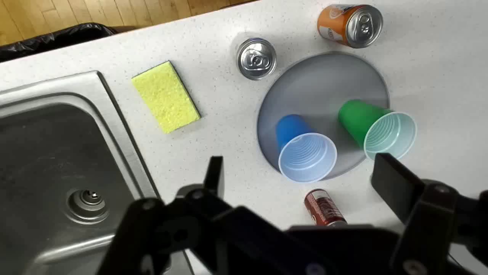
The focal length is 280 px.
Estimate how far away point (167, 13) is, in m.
1.210
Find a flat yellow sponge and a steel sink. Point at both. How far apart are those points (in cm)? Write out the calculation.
Flat yellow sponge: at (166, 97), depth ~ 46.7 cm
Steel sink: at (76, 84), depth ~ 45.5 cm
Offset across the image ~ 14.4 cm
Depth offset = 46.7 - 45.5 = 1.2 cm
Total distance = sqrt(offset across the image**2 + depth offset**2) = sqrt(14.4**2 + 1.2**2) = 14.4 cm
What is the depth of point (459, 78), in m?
0.547
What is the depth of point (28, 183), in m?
0.596
